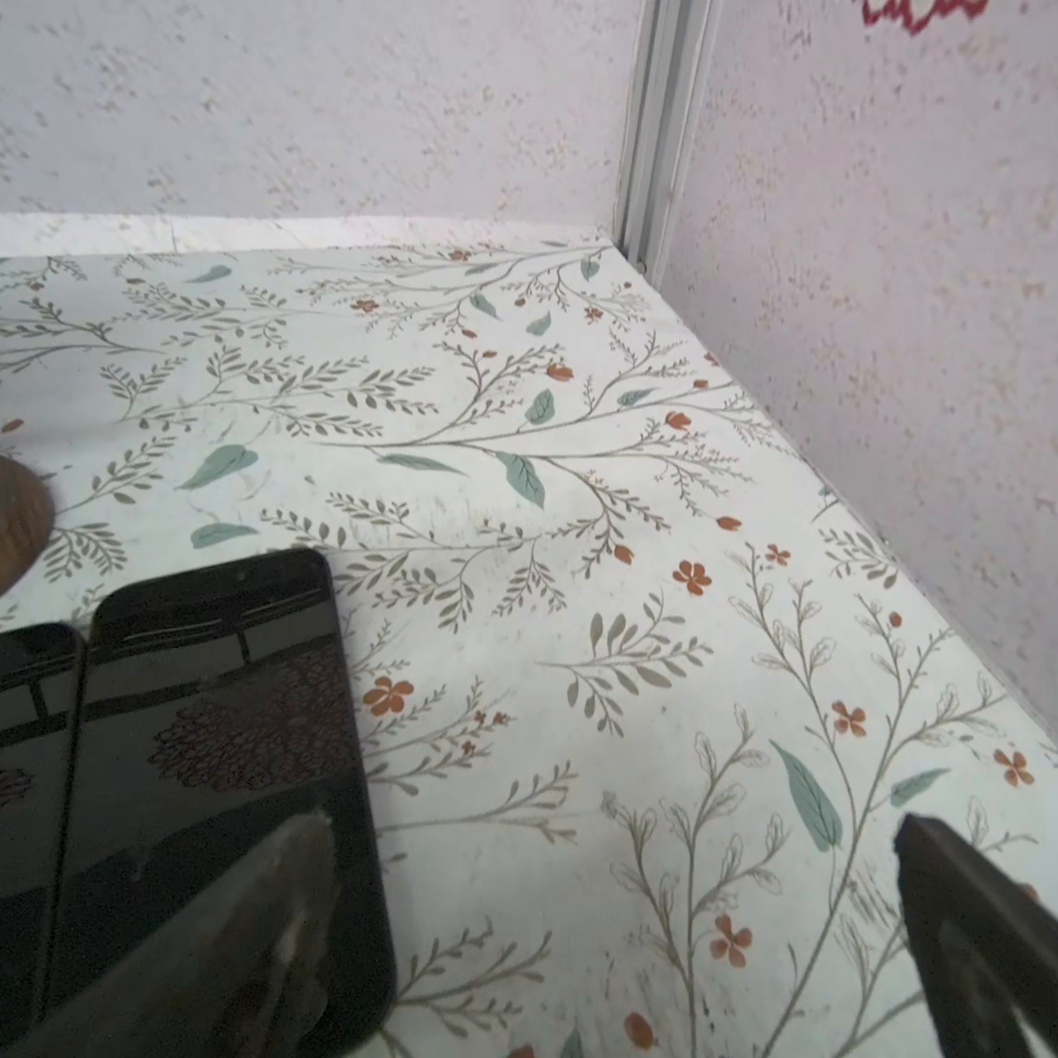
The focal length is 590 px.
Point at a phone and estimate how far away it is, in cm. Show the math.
Position in the image: (214, 733)
Opposite edges: (73, 774), (369, 809)
Size in pixels = √((369 − 73)² + (809 − 774)²) = 298 px
Real size ≈ 8.0 cm
Distance from the camera = focal length × real size ÷ size in pixels = 590 × 8.0 ÷ 298 = 15.8 cm
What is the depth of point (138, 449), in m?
0.254
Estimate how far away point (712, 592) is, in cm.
25.2
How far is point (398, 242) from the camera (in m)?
0.449
